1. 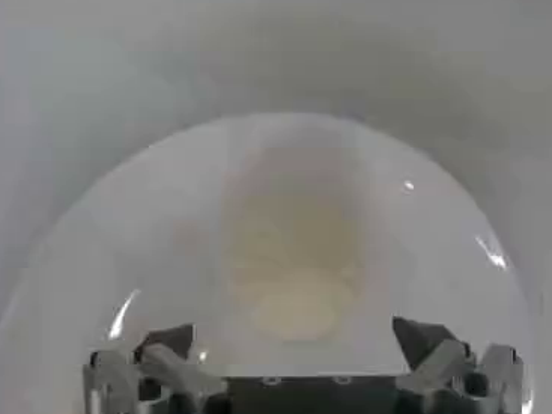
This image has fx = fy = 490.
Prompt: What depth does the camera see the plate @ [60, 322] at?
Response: approximately 249 mm

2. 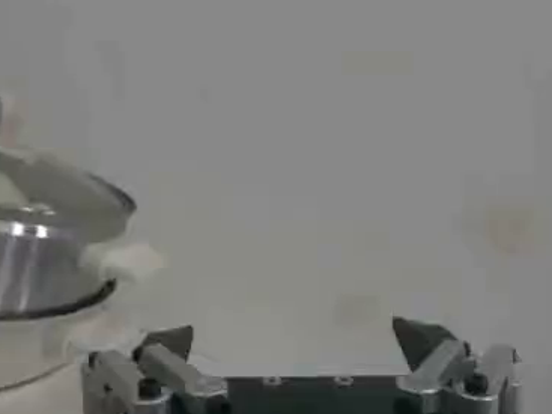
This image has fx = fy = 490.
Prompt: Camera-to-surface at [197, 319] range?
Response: approximately 710 mm

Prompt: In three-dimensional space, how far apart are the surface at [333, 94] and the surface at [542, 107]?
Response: approximately 277 mm

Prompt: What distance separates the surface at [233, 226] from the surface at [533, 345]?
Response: approximately 449 mm

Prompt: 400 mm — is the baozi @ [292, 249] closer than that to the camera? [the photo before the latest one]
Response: yes

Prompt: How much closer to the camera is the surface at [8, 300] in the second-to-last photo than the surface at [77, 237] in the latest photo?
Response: 79 mm

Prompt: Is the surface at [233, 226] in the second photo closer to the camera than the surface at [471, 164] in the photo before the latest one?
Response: no

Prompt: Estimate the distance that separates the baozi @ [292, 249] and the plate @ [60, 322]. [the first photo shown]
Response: approximately 130 mm

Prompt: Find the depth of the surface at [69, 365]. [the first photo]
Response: approximately 252 mm

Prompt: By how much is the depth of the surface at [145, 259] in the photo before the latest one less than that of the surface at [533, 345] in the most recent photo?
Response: 413 mm

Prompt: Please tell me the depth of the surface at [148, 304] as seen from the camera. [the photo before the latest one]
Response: approximately 264 mm

